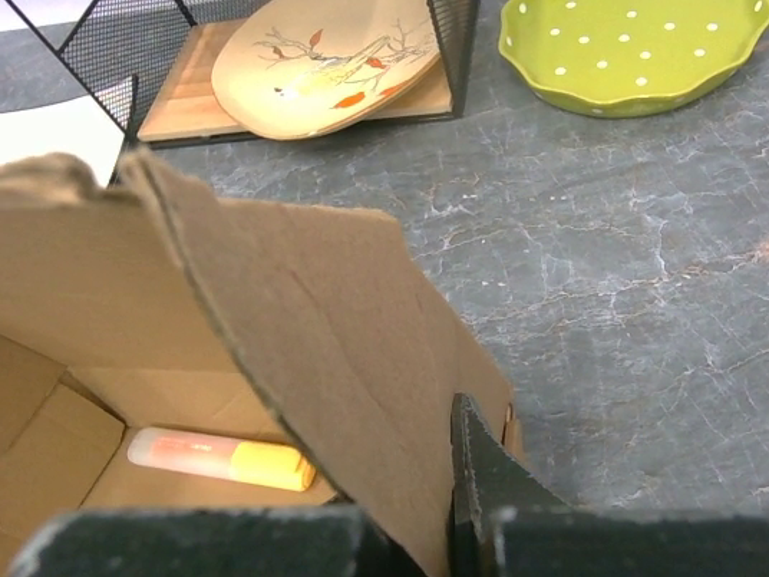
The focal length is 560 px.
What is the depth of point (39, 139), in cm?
51.0
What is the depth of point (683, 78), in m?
0.387
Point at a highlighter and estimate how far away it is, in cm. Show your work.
Position in the image: (269, 464)
Edge pixels: (218, 478), (225, 436)
Span in the image = √((225 - 218)² + (478 - 436)²) = 43 px
Actual span ≈ 2.3 cm
Distance from the camera = focal length × actual span / span in the image = 560 × 2.3 / 43 = 30.0 cm
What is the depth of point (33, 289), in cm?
20.0
